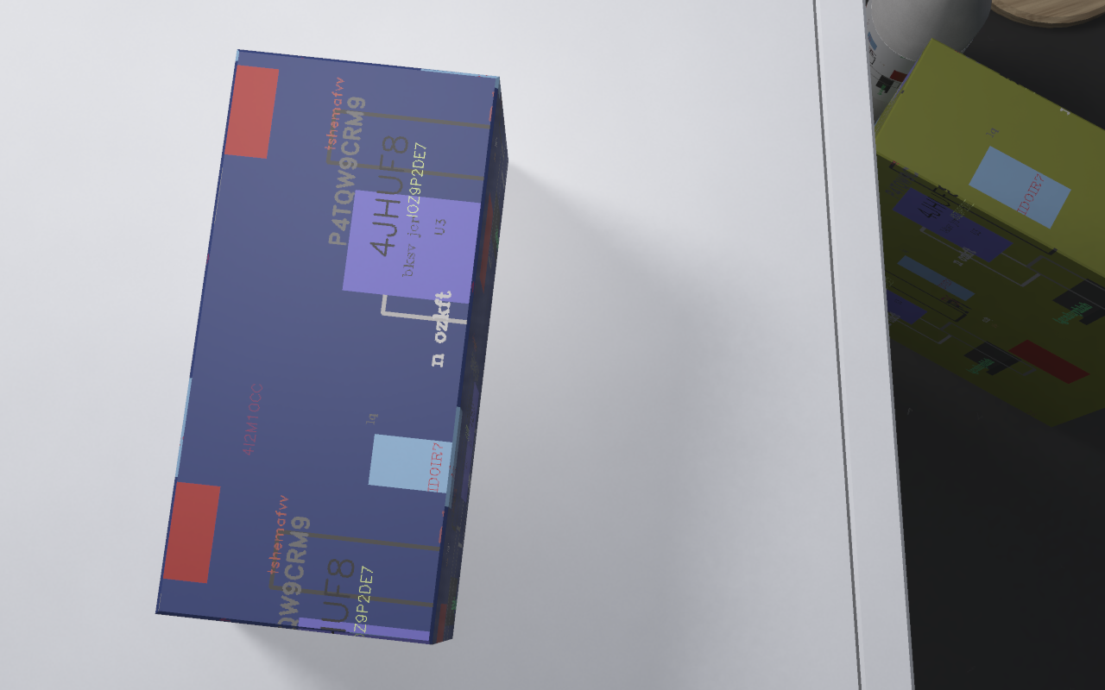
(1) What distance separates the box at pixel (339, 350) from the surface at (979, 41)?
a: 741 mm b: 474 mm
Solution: a
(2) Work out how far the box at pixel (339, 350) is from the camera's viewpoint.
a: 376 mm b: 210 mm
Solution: a
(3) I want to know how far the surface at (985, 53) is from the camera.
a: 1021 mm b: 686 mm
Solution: a
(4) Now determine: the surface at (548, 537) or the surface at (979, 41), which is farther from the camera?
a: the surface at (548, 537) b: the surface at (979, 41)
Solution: b
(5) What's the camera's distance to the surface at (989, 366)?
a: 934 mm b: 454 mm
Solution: a
